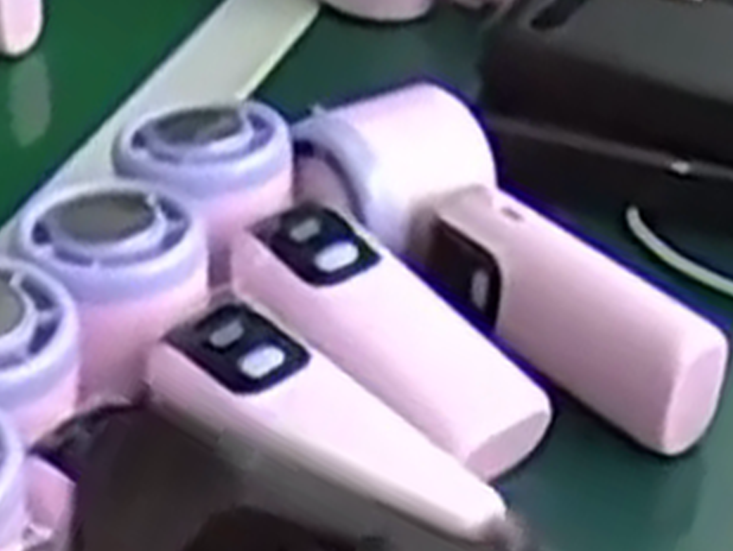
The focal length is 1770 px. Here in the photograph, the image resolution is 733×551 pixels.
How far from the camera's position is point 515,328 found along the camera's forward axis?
1.761 ft

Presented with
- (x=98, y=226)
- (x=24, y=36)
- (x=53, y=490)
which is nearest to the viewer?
(x=53, y=490)

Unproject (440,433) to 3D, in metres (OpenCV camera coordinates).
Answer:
(0.020, 0.043, 0.487)

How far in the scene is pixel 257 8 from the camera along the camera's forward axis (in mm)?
787

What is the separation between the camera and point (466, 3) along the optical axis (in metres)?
0.768

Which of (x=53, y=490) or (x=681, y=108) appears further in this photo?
(x=681, y=108)

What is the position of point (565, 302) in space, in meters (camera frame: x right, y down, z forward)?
(0.060, 0.008, 0.527)

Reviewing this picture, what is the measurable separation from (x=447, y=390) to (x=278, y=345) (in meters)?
0.049

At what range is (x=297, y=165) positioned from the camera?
57.2 centimetres

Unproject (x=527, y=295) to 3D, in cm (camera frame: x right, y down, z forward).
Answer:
(4.9, 0.6, 53.5)

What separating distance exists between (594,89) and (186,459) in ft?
1.304

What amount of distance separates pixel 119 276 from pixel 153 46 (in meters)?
0.541

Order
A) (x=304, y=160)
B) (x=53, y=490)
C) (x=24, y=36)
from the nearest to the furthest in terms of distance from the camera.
1. (x=53, y=490)
2. (x=304, y=160)
3. (x=24, y=36)

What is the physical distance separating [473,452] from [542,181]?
170 millimetres

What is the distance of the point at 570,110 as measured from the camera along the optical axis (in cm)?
61.0

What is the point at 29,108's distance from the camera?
75.1 centimetres

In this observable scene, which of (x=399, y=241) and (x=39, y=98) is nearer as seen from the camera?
(x=399, y=241)

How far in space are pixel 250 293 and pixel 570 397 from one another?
100 mm

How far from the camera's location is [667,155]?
0.606 meters

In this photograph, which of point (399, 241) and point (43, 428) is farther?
point (399, 241)

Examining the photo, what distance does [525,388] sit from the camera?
50.7cm

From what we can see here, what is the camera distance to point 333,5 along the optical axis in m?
0.779

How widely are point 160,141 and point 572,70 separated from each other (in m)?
0.143
